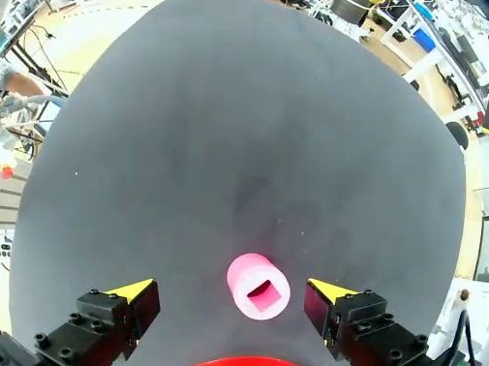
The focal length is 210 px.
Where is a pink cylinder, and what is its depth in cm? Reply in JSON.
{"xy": [258, 286], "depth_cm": 11.4}
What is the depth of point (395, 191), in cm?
18.2
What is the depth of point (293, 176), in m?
0.173
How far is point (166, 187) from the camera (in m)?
0.164
